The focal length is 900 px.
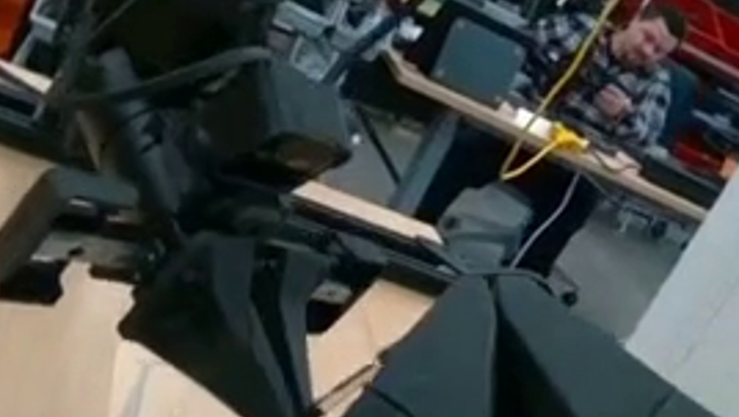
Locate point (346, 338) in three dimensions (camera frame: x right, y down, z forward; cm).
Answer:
(-1.6, 9.0, 63.1)

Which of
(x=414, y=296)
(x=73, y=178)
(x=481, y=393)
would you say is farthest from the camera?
(x=414, y=296)

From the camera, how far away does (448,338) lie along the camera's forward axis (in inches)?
3.32

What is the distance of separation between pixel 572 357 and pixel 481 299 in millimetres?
17

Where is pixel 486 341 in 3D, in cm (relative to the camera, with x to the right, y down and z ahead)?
(1.1, 1.2, 8.4)

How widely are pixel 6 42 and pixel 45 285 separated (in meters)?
2.56

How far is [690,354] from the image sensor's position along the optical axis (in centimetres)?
26.5

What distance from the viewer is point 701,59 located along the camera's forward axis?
3.65 meters

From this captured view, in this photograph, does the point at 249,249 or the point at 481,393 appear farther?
the point at 249,249

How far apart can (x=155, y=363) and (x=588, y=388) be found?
452 mm

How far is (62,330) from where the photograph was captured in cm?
48.9

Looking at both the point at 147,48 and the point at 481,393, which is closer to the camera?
the point at 481,393

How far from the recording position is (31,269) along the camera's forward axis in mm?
328

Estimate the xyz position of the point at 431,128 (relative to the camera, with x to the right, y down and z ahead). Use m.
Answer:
(0.184, -0.237, 2.609)

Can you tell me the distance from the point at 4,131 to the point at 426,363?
63.3cm

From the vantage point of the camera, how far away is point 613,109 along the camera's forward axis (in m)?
2.77

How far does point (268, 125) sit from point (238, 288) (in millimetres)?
64

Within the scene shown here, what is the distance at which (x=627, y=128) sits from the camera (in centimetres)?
278.0

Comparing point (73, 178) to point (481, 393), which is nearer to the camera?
point (481, 393)

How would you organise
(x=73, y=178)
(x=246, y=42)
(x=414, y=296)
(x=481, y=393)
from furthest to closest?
1. (x=414, y=296)
2. (x=246, y=42)
3. (x=73, y=178)
4. (x=481, y=393)

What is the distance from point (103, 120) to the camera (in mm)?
381

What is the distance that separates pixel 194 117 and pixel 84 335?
0.597 feet

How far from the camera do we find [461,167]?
8.892ft
